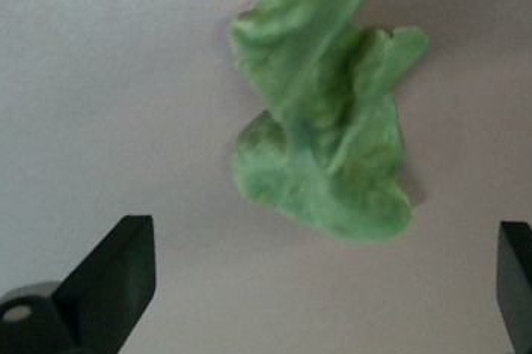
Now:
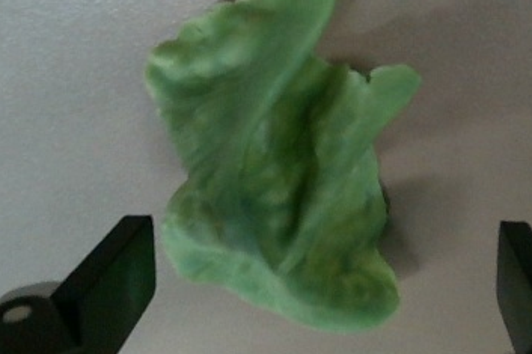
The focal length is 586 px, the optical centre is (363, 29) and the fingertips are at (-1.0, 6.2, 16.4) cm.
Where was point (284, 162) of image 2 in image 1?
[330, 98]
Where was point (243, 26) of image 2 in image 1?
out of view
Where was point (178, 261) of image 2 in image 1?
[243, 184]
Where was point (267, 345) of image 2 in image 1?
[307, 259]
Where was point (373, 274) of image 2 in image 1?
[391, 195]
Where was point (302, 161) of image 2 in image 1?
[343, 96]
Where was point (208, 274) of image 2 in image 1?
[265, 196]
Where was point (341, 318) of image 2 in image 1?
[368, 224]
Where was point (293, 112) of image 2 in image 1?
[335, 62]
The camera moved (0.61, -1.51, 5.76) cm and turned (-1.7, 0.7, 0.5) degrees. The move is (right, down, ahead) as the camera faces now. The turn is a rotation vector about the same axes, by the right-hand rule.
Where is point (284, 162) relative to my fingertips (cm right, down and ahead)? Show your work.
Same point in image 1: (330, 98)
Lens distortion: small
Without the rotation = (330, 98) rotated by (1.7, -0.7, -0.5) degrees = (323, 81)
Shift in y = 81 − 162 = -81 px
Pixels from centre = 81 − 29 = 52 px
Depth = (focal length × move down − pixels from centre × move ahead) / shift = (586 × (-1.51) − 52 × 5.76) / (-81) = (-884.86 − 299.52) / (-81) = -1184.38 / (-81) = 14.6 cm
Right of the camera = (x − centre x) × depth / focal length = (284 − 363) × 14.6 / 586 = -2.0 cm
Down from the camera = (y − centre y) × depth / focal length = (162 − 29) × 14.6 / 586 = 3.3 cm
Offset = (right, down, depth) − fingertips = (-2.0, 3.3, 14.6) − (-1.0, 6.2, 16.4) = (-1.0, -2.9, -1.8) cm
If I closed now, would that point be between the fingertips? no
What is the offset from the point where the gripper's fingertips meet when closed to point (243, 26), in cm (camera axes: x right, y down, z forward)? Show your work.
Same point in image 1: out of view, so can't triangulate
Estimated depth ≈ 14.4 cm
Right of the camera = (x − centre x) × depth / focal length = (243 − 363) × 14.4 / 586 = -2.9 cm
Down from the camera = (y − centre y) × depth / focal length = (26 − 29) × 14.4 / 586 = -0.1 cm
Offset = (right, down, depth) − fingertips = (-2.9, -0.1, 14.4) − (-1.0, 6.2, 16.4) = (-1.9, -6.3, -2.0) cm
If I closed now, would that point be between the fingertips? no
